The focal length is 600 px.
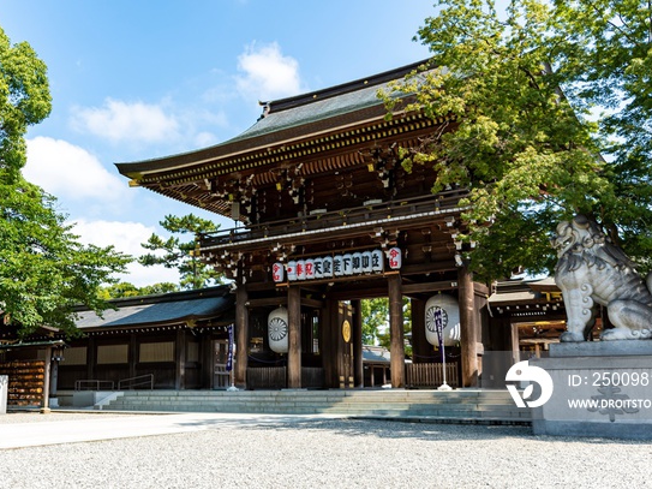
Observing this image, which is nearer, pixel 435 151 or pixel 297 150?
pixel 435 151

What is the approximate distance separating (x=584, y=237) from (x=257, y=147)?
33.6 ft

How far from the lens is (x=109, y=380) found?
75.5 feet

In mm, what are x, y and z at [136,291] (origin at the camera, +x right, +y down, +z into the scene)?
(-12821, 3164, 39988)

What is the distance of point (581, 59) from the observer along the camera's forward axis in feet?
36.5

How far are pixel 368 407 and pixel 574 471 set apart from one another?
894 centimetres

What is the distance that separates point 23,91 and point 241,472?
770 inches

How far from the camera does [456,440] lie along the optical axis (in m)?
9.11

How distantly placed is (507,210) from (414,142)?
6.03 metres

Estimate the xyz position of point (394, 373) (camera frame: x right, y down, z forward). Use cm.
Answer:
(184, 348, 1641)

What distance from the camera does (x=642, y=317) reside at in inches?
375

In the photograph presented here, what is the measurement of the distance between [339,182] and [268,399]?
697cm

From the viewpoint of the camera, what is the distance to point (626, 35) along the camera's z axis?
35.0 feet

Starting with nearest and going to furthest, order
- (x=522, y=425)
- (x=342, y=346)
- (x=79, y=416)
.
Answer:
(x=522, y=425) → (x=79, y=416) → (x=342, y=346)

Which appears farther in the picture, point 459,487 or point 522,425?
point 522,425

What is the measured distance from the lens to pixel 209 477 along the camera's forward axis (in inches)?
225

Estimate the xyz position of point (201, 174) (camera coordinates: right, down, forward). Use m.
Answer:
(-4.05, -2.26, 19.32)

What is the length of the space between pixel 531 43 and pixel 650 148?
3.02 m

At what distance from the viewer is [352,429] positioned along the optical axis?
35.5ft

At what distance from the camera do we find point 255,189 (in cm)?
2007

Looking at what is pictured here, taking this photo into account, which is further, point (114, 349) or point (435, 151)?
point (114, 349)

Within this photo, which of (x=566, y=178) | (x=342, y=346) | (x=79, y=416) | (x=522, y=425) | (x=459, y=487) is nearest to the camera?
(x=459, y=487)

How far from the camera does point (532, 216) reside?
1123 centimetres
